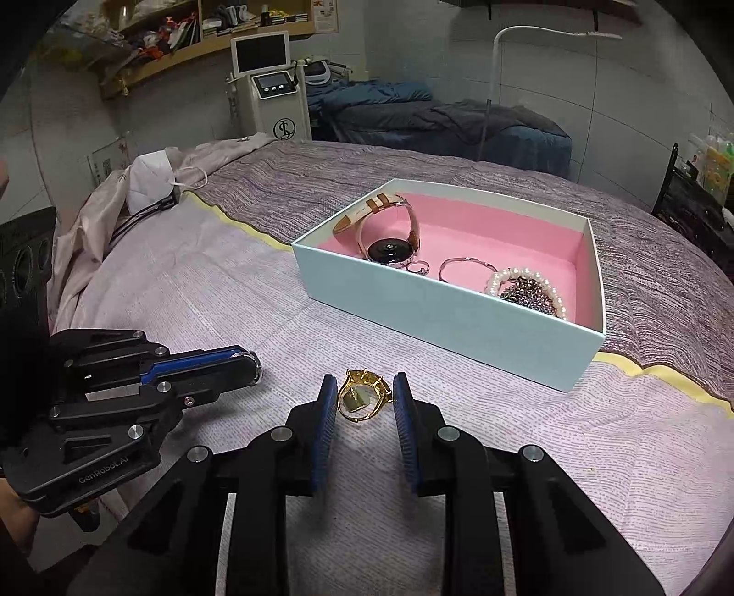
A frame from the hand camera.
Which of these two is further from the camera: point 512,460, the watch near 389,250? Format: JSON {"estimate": "watch near 389,250"}
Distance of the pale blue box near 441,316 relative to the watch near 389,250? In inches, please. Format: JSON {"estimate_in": 4.1}
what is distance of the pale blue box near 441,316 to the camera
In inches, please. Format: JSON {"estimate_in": 5.9}
